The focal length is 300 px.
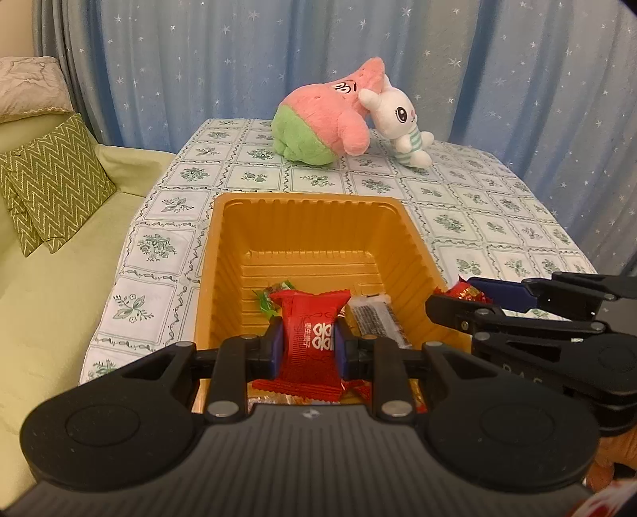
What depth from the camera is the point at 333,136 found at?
44.0cm

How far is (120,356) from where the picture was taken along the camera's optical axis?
8.84 inches

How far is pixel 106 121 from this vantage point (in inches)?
36.41

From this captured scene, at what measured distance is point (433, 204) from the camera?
456 millimetres

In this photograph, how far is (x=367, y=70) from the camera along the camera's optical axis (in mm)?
459

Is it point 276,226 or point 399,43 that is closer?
point 276,226

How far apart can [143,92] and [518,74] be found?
48.62 inches

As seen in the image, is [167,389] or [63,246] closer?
[167,389]

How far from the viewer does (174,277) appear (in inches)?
11.87

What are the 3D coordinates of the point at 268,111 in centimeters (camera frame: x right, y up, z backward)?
(-12.7, 42.9, -83.5)

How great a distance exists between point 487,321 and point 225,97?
92.5 cm

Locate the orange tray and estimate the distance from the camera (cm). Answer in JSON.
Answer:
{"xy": [303, 207], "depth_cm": 32.5}

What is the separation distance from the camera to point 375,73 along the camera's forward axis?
45.9 cm

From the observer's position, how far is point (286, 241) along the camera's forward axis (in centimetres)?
34.2

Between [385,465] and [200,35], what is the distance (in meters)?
0.999

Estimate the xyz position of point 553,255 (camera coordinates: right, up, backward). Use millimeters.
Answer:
(443, -7, -407)

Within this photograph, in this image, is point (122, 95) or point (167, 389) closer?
point (167, 389)

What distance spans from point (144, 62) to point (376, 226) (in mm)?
1021

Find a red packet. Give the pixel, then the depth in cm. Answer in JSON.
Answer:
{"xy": [309, 338], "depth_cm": 13.9}
